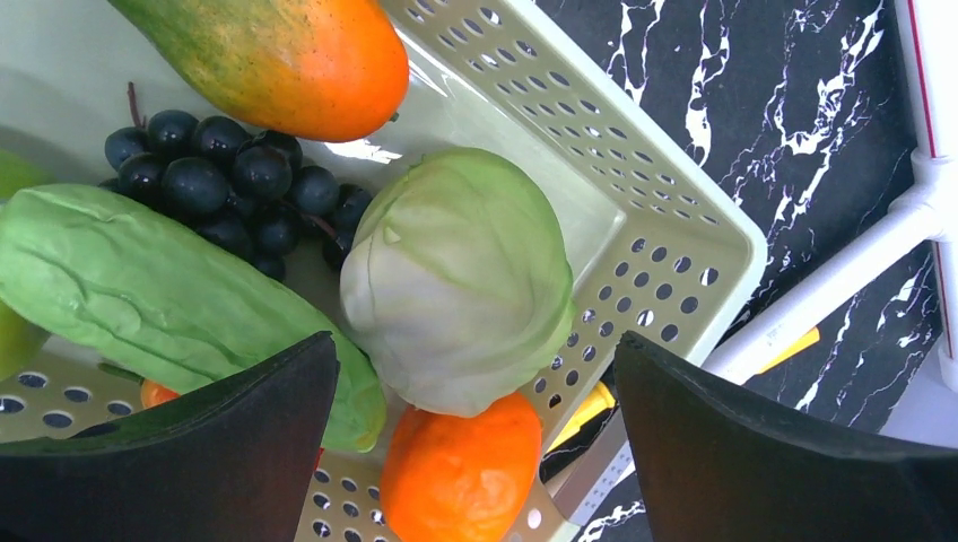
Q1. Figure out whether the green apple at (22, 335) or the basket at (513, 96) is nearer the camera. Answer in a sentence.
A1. In this photo, of the basket at (513, 96) and the green apple at (22, 335), the one closer to the camera is the green apple.

